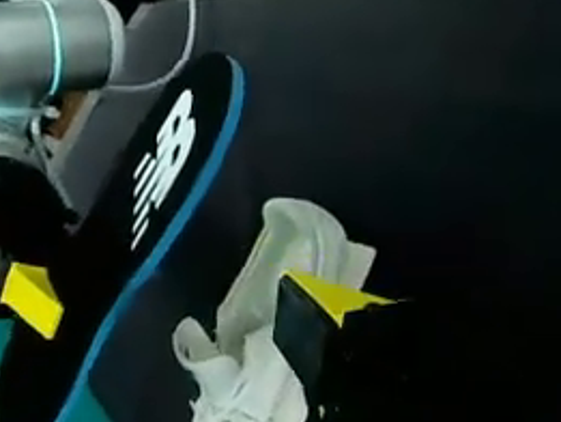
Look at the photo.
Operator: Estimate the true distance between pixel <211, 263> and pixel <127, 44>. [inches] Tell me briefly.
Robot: Somewhere around 25.8 in.
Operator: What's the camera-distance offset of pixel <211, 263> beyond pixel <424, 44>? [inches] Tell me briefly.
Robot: Pixel <211, 263> is 3.2 in farther back.
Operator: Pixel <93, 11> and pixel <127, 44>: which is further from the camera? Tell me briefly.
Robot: Pixel <127, 44> is further.
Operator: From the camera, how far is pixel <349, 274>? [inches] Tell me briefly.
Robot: 17.4 in or so.
